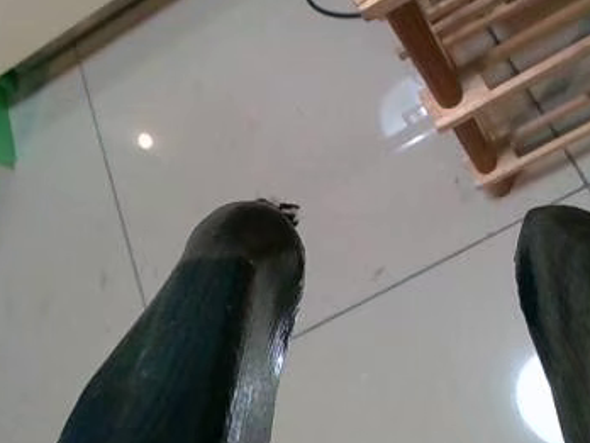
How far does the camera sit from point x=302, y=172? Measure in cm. 89.1 centimetres
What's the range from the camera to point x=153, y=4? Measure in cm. 104.6 centimetres
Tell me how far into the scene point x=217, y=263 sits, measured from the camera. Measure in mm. 77 millimetres
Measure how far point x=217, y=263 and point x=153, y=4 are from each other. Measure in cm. 104.6 centimetres
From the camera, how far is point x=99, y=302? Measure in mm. 991 millimetres
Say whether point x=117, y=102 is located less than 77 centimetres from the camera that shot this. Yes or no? No
